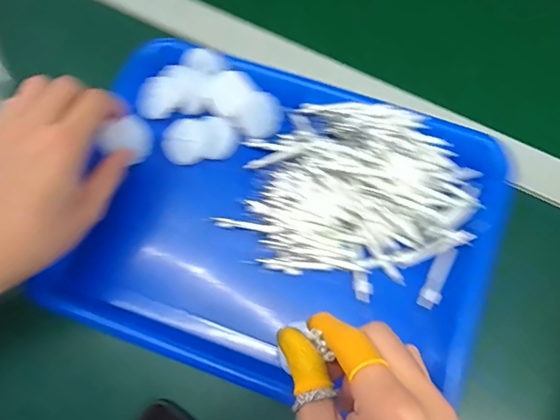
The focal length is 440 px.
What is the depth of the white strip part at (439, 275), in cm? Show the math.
Opposite edges: (450, 250), (428, 309)
Real span ≈ 4.9 cm
Apparent span = √((450 − 428)² + (309 − 250)²) = 63 px
Depth = focal length × real span / apparent span = 440 × 4.9 / 63 = 34.2 cm
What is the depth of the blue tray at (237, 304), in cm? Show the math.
Opposite edges: (40, 273), (459, 399)
Real span ≈ 34.9 cm
Apparent span = √((459 − 40)² + (399 − 273)²) = 438 px
Depth = focal length × real span / apparent span = 440 × 34.9 / 438 = 35.1 cm
